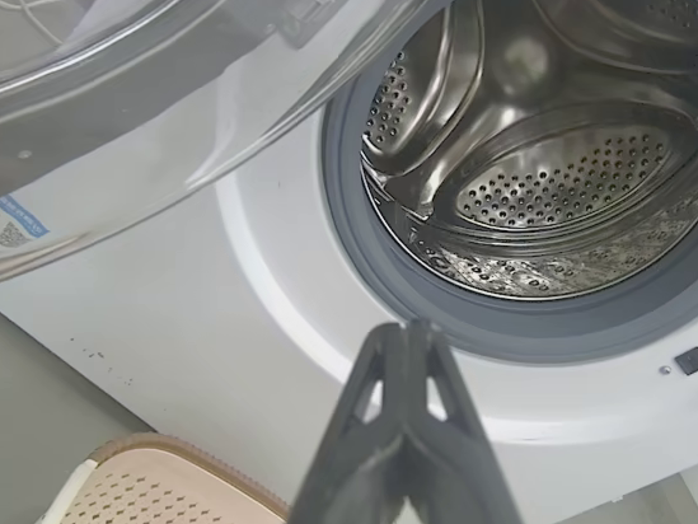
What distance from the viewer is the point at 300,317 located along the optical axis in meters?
0.549

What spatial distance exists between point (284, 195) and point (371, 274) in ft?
0.309

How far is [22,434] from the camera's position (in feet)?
1.908

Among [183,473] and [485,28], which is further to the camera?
[485,28]

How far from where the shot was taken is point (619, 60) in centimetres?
73.9

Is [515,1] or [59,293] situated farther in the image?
[515,1]

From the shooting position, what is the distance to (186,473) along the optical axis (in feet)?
1.700

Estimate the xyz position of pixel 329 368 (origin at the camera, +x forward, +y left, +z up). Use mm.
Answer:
(552, 16, -94)

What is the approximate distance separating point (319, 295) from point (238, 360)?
0.101 meters

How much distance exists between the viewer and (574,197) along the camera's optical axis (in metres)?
0.829

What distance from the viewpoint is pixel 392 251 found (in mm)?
524

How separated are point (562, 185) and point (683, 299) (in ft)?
1.253

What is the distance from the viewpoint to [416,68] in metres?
0.791

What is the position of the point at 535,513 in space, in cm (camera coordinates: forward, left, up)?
(59.8, -18.7, -25.3)

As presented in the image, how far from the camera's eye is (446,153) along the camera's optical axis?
85.7 cm

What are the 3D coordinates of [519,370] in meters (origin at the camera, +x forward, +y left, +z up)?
(0.540, -0.151, -0.097)

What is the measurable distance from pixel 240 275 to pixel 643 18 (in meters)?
0.535

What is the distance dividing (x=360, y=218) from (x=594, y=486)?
340mm

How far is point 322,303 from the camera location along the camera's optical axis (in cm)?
54.0

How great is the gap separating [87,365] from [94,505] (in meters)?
0.142
